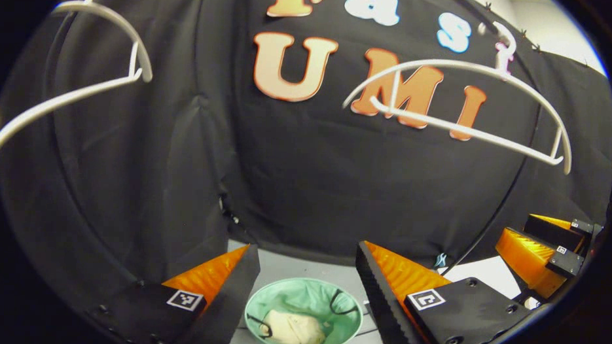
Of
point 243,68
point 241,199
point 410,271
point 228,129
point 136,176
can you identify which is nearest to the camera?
point 410,271

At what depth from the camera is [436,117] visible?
2.624 feet

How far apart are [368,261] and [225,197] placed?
3.876 feet

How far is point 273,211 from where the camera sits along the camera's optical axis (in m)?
1.173

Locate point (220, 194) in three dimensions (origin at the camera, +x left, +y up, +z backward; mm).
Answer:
(498, -156, -1145)

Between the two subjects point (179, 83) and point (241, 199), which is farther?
point (241, 199)

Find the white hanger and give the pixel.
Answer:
(465, 114)

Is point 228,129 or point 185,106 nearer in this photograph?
point 185,106

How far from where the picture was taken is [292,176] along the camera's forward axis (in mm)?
1020

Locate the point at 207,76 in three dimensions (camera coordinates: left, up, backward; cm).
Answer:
(45.1, 48.2, -77.8)

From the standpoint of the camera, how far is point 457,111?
2.548 feet

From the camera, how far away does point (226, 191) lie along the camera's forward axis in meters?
1.150

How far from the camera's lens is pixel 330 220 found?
1137 millimetres

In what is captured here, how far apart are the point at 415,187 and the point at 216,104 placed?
1086 mm

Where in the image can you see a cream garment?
(292, 329)

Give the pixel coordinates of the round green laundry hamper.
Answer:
(340, 326)

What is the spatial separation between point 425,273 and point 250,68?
3.157 ft

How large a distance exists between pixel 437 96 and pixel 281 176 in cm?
87.3

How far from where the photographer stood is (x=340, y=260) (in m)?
1.292

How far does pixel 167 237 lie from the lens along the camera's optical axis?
0.730 meters
